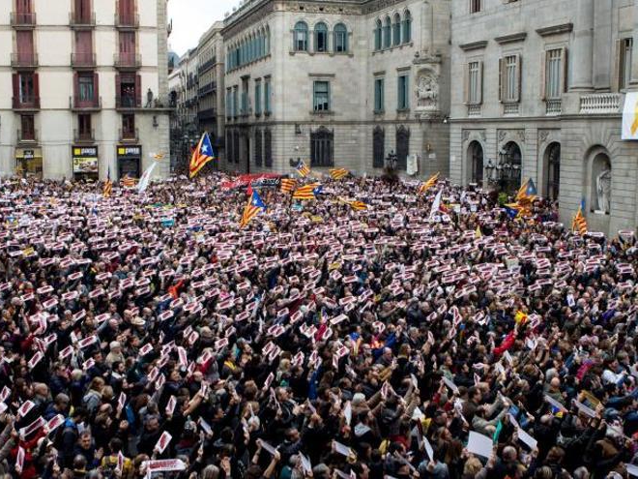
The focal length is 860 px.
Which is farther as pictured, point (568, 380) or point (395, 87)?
point (395, 87)

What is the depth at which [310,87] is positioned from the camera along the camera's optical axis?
6594 cm

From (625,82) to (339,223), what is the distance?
14954 mm

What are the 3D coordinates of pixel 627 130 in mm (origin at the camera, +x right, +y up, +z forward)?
(11704, 4139, 32411)

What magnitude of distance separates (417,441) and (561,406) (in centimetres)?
239

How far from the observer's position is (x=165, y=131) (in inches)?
2448

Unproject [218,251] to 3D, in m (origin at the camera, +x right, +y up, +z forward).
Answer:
(-2.80, -0.32, 23.94)

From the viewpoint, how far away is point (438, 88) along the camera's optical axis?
56.6m

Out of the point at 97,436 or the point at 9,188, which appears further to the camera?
the point at 9,188

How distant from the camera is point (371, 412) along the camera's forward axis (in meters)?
11.8

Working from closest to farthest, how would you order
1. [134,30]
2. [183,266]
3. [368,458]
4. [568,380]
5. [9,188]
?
[368,458] < [568,380] < [183,266] < [9,188] < [134,30]

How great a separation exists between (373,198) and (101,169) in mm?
28305

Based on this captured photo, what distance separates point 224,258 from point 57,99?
135 ft

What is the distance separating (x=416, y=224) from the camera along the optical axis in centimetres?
3016

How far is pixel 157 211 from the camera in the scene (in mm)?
32451

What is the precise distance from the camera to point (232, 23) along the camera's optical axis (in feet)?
260

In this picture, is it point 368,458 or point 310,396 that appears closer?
point 368,458

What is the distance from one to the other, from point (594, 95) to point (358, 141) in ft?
108

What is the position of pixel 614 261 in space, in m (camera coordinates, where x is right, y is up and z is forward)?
(8.71, -0.66, 25.23)

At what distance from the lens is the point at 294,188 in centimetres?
3703

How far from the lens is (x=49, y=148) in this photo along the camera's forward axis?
198 ft

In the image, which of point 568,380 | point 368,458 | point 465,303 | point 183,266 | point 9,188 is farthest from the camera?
point 9,188

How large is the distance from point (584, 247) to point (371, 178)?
1340 inches
